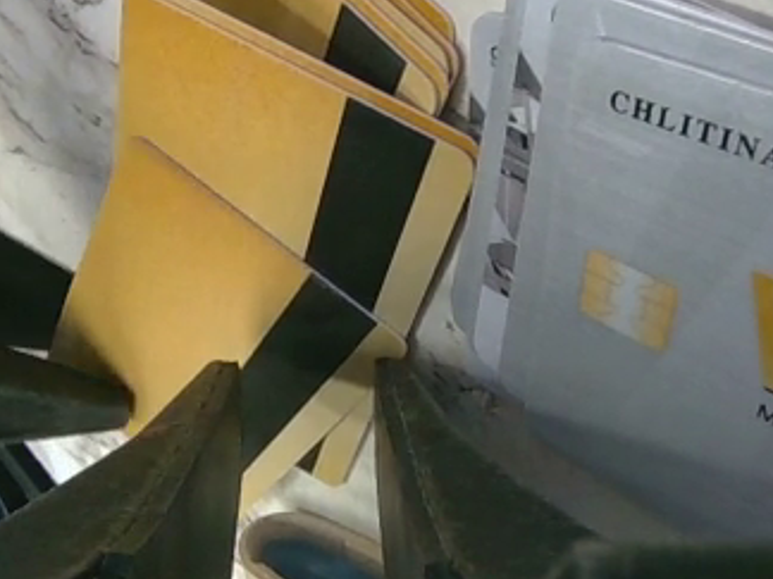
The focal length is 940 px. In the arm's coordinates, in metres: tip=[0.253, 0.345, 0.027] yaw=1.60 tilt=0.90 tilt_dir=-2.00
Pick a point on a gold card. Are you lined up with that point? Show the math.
Gold card: pixel (182, 287)
Spot straight below the gripper: (327, 367)
Gap right in the picture ≈ -0.026 m
Gap up in the picture ≈ 0.008 m
Picture right, in the arm's axes = (cos(yaw), sin(yaw)) = (cos(1.60), sin(1.60)) = (-0.029, 1.000)
Picture up, in the arm's axes = (-sin(yaw), cos(yaw)) = (-1.000, -0.029)
Move = gap right × picture right + gap up × picture up = -0.026 × (-0.029, 1.000) + 0.008 × (-1.000, -0.029) = (-0.007, -0.026) m
New position = tip + move = (0.253, 0.345) + (-0.007, -0.026) = (0.246, 0.319) m
Distance to move = √((-0.007)² + (-0.026)²) = 0.027 m
Lined up (within 0.02 m)? 0.027 ≥ 0.02, so no
